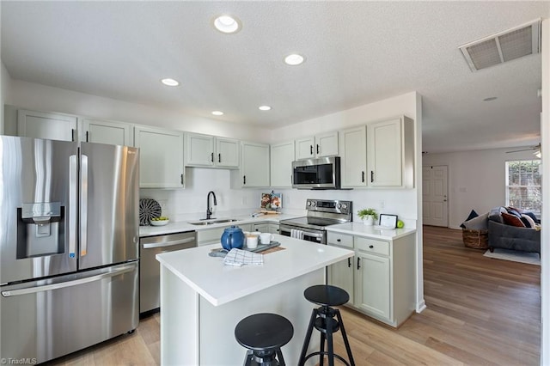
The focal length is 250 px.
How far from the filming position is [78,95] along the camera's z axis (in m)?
2.80

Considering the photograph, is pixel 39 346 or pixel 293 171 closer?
pixel 39 346

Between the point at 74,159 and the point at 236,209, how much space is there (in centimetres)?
249

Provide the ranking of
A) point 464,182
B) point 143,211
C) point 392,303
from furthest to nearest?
point 464,182, point 143,211, point 392,303

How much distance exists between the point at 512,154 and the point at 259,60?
8.22m

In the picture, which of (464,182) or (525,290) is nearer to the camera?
(525,290)

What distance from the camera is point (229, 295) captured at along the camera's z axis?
3.71 feet

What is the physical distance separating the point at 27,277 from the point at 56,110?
1.78 m

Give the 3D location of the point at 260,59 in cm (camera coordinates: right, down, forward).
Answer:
(-12, -104, 207)

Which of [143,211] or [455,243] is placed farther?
[455,243]

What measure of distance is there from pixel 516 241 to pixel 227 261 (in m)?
6.10

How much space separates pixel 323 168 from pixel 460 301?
7.72ft

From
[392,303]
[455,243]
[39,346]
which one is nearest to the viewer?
[39,346]

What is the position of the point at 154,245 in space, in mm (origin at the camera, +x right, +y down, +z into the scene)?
(-1324, 683, 2701)

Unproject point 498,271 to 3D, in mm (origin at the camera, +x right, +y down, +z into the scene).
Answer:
(3706, 1464, 4094)

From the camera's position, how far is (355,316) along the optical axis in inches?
108

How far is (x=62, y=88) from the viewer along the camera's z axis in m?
2.67

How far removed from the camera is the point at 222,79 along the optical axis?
8.07 feet

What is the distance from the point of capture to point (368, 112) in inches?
128

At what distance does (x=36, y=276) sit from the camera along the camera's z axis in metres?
1.90

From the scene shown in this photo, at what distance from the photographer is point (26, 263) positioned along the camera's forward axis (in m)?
1.86

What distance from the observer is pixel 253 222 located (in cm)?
365

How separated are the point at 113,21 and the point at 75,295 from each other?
7.00ft
